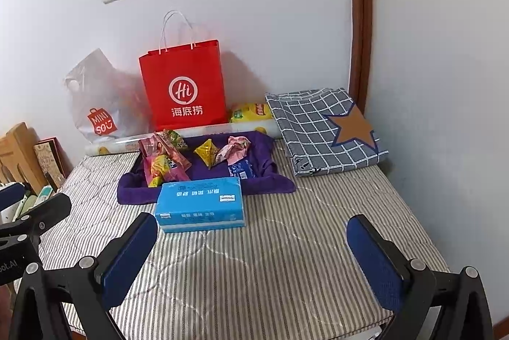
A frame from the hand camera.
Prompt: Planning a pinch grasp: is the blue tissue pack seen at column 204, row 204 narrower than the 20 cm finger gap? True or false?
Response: true

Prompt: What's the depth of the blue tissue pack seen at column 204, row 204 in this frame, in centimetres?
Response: 36.6

